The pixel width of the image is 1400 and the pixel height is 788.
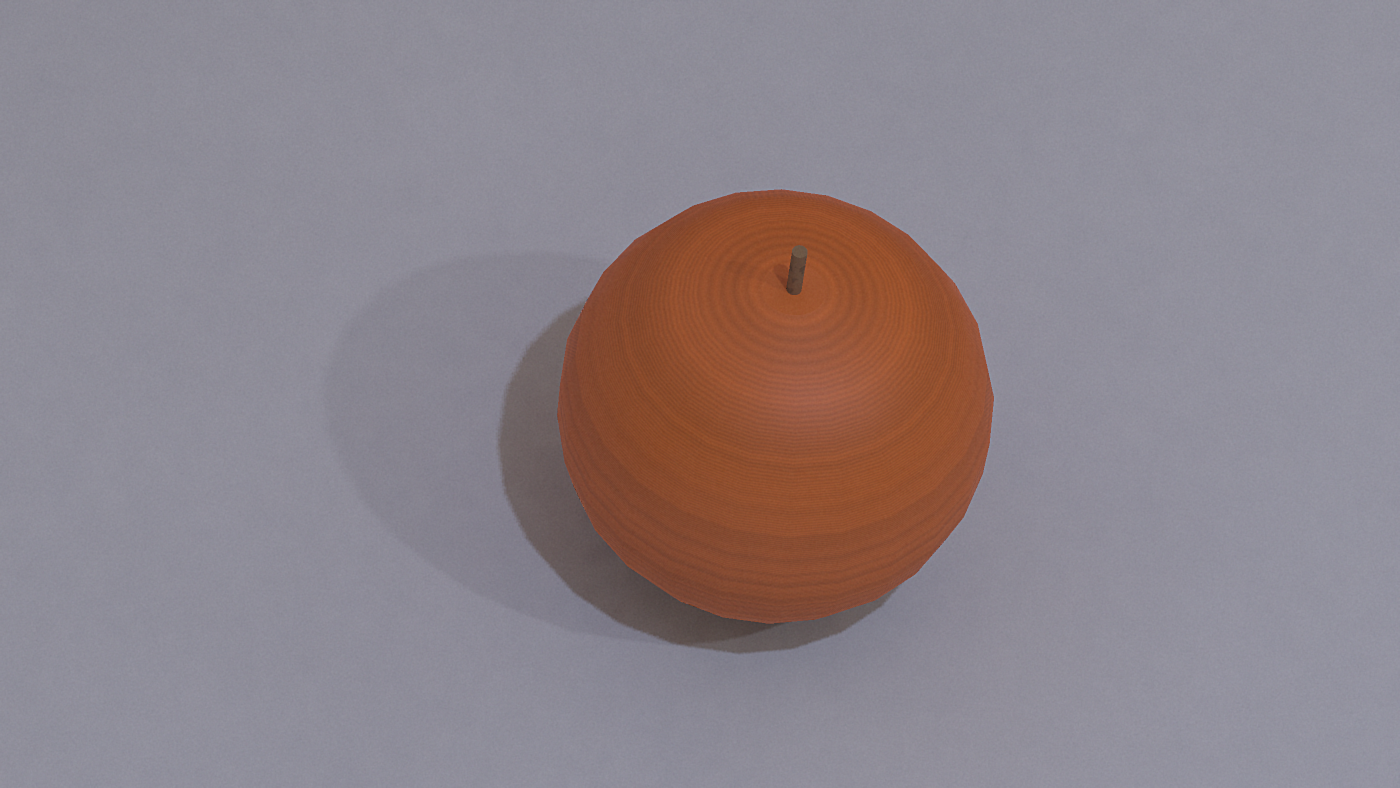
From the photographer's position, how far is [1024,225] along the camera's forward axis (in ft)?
2.875

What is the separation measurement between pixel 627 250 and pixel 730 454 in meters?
0.048

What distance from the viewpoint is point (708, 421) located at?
0.775 m

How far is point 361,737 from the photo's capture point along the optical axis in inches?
31.67

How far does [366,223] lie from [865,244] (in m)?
0.114

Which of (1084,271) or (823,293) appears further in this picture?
(1084,271)

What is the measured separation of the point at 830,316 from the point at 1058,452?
0.276 ft

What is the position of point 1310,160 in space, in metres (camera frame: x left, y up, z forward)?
(-0.112, 0.043, 0.890)

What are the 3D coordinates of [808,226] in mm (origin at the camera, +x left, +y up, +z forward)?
(-18, 27, 791)

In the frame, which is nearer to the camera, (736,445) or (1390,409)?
(736,445)

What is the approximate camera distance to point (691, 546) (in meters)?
0.784

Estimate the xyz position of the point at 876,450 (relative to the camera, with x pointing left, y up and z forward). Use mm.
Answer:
(-28, -9, 777)

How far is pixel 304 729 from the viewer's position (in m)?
0.805

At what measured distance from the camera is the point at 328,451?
837 millimetres

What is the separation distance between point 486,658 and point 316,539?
1.46 inches

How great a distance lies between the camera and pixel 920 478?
30.84 inches

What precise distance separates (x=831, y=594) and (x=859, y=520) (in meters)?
0.017

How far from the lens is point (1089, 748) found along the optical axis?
0.814 metres

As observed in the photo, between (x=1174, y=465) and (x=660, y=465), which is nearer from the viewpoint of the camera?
(x=660, y=465)

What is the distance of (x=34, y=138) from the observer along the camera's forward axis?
2.855ft

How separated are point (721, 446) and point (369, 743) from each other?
82 mm
